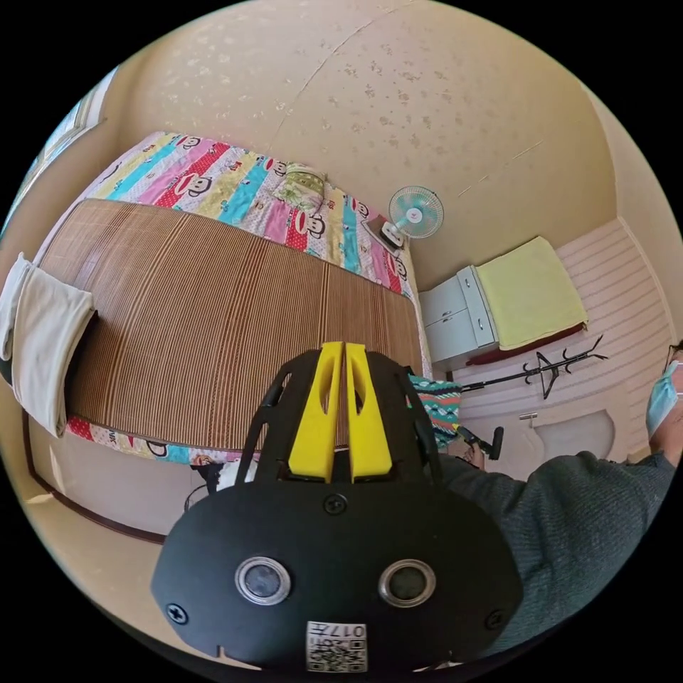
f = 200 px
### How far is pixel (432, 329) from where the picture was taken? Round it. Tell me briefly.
About 215 cm.

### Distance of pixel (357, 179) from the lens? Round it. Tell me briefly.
It's roughly 112 cm from the lens.

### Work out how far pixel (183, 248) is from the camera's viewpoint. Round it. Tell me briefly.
Roughly 53 cm from the viewpoint.

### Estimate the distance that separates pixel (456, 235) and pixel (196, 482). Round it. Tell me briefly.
They're about 268 cm apart.

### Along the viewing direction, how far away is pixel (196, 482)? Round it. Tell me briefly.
About 76 cm.

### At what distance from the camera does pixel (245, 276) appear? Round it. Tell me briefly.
I'd say 66 cm.

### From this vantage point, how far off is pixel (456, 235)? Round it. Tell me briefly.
I'd say 152 cm.

